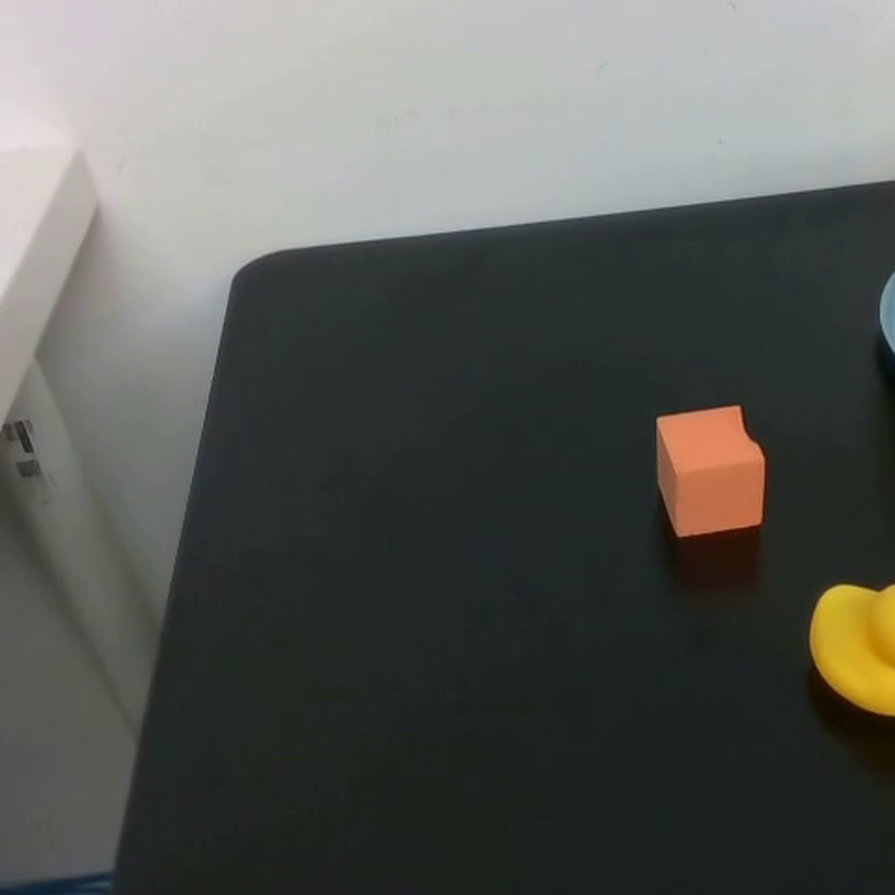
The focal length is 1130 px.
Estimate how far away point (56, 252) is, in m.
0.60
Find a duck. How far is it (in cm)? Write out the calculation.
Position in the image: (886, 646)
Opposite edges: (888, 588), (888, 715)
Apparent size = 715 - 588 = 127 px
True size ≈ 4.3 cm
Distance = focal length · true size / apparent size = 1130 · 4.3 / 127 = 38.3 cm
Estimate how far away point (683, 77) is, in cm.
66.7
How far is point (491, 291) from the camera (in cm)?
63.9
